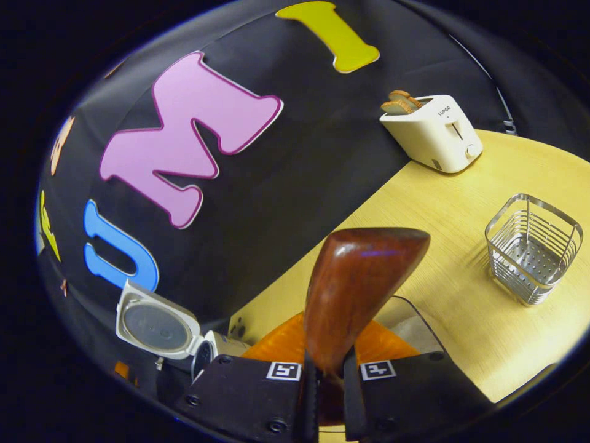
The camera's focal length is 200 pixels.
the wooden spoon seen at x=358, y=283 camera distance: 58 mm
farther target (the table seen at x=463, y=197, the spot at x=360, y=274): the table seen at x=463, y=197
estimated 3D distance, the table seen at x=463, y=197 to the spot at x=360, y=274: 358 mm
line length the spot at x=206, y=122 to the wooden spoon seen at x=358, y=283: 379 mm
